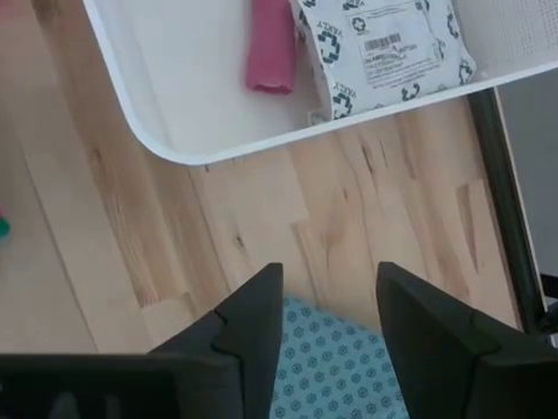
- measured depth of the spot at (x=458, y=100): 424 millimetres
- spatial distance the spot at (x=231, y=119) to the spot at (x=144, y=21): 111 millimetres
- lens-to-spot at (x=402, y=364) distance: 85 millimetres
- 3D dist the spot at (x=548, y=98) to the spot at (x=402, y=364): 1900 millimetres
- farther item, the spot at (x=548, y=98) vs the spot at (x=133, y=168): the spot at (x=548, y=98)
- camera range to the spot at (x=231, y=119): 355 millimetres
